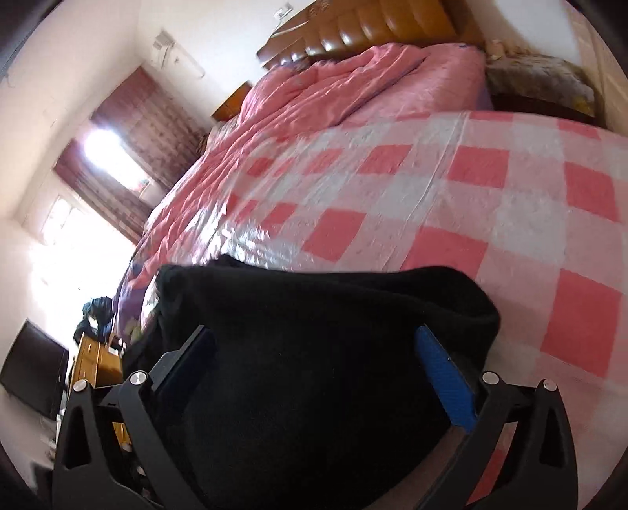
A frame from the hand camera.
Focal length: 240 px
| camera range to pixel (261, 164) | 19.6 in |
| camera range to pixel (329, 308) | 5.6 in |
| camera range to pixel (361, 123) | 13.0 in |
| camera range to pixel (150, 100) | 104.3 in |
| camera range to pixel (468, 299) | 4.5 in |
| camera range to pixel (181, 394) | 2.7 in |
